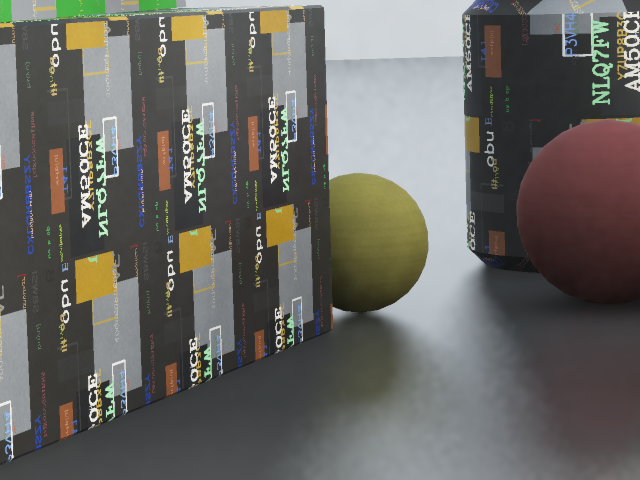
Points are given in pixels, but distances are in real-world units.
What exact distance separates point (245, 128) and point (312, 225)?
5.7cm

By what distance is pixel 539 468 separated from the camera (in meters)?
0.519

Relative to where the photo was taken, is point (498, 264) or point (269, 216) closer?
point (269, 216)

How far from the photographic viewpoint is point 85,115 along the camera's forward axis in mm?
574

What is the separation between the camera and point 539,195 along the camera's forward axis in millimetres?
751

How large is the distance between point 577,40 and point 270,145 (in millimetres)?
187

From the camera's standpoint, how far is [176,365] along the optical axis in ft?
2.045

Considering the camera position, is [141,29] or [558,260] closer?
[141,29]

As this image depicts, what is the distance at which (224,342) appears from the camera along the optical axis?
65.2cm

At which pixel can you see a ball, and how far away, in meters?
(374, 242), 0.745 meters

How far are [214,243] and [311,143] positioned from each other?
0.245ft

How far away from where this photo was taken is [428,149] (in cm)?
146.6

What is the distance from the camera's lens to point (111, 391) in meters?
0.589

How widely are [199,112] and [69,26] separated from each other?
76mm

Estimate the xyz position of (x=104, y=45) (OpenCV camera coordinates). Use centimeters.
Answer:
(-5.0, -4.6, 58.3)

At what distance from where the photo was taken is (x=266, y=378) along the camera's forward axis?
0.646 m

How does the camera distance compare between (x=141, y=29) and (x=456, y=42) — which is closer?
(x=141, y=29)

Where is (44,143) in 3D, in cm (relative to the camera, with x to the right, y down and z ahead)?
(-6.1, -2.2, 55.5)
